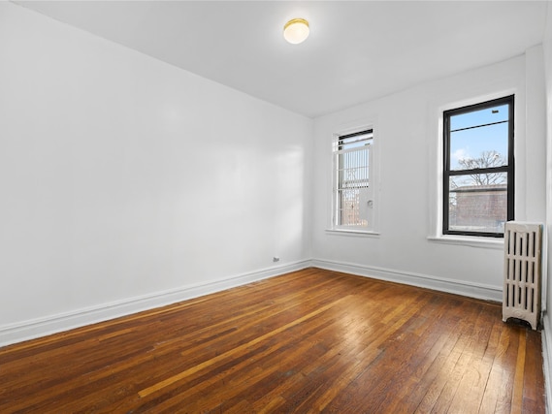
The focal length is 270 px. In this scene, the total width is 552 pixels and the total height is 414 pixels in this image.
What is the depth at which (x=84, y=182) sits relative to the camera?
246cm

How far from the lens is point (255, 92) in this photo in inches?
157

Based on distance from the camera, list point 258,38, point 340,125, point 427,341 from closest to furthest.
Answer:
point 427,341 → point 258,38 → point 340,125

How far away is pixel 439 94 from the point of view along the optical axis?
3.71 meters

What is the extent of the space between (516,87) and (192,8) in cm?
357

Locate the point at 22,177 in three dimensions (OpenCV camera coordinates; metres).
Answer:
(-2.11, -0.24, 2.14)

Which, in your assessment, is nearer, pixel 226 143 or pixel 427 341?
pixel 427 341

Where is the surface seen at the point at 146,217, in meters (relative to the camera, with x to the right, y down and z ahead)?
(-1.42, 0.12, 2.87)

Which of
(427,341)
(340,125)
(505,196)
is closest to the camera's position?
(427,341)

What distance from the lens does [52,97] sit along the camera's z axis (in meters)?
2.29

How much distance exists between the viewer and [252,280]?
4002mm

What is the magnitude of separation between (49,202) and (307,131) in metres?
4.02

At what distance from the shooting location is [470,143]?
367cm

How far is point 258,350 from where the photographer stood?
206 cm

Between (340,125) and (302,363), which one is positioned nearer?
(302,363)

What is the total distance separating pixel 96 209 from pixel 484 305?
4202mm

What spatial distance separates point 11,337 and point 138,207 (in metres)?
1.44

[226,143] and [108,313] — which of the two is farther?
[226,143]

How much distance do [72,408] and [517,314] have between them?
3.53 meters

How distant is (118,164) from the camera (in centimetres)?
267

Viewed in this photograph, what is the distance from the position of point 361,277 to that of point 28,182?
422 cm

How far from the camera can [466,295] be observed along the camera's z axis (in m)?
3.45

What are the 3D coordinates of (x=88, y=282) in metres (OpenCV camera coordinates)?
(-1.78, 0.72, 2.48)
